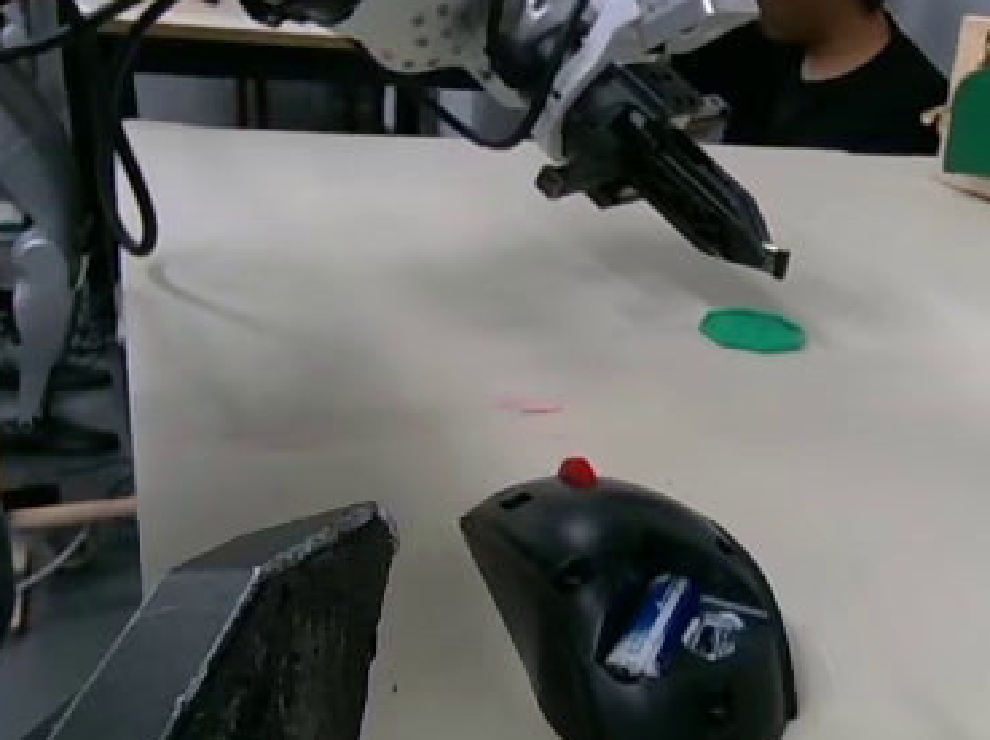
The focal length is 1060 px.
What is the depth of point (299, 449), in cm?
33.8
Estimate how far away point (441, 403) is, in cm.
37.8
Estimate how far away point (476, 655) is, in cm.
25.1
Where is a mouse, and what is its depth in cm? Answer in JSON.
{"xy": [639, 612], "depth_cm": 24.0}
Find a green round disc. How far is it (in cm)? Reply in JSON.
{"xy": [736, 328], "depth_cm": 47.3}
